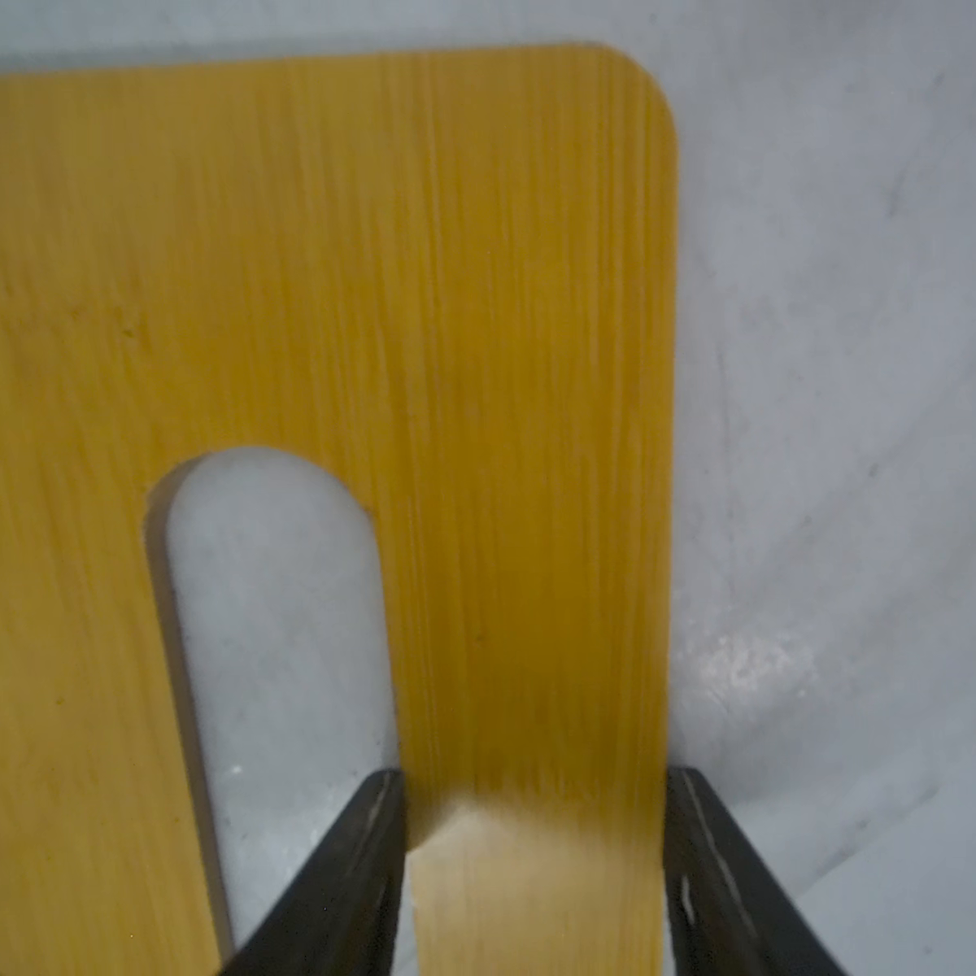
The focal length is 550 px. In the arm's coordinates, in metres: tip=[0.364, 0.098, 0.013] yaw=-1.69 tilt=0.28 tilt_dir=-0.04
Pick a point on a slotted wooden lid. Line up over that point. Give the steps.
Slotted wooden lid: at (113, 295)
Where the gripper would land: (538, 800)
Gap right in the picture ≈ -0.063 m
Gap up in the picture ≈ 0.077 m
Picture right, in the arm's axes = (cos(yaw), sin(yaw)) = (cos(-1.69), sin(-1.69)) = (-0.119, -0.993)
Picture up, in the arm's axes = (-sin(yaw), cos(yaw)) = (0.993, -0.119)
Move = gap right × picture right + gap up × picture up = -0.063 × (-0.119, -0.993) + 0.077 × (0.993, -0.119) = (0.084, 0.053) m
Target = tip + move = (0.364, 0.098) + (0.084, 0.053) = (0.448, 0.151) m
Length of the move = √(0.084² + 0.053²) = 0.099 m
Lined up before the move (within 0.02 m)? 0.099 ≥ 0.02, so no
